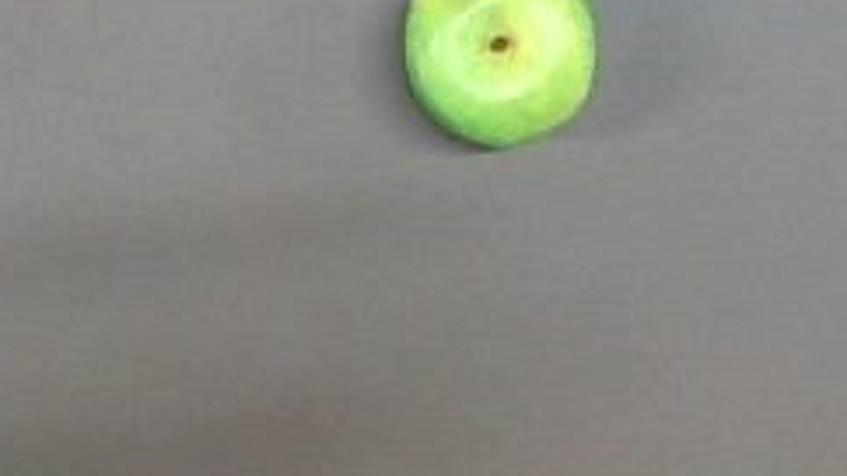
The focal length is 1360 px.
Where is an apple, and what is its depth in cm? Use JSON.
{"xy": [502, 40], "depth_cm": 53.0}
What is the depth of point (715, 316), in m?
0.616
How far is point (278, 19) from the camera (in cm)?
59.5
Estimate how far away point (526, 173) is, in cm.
60.5
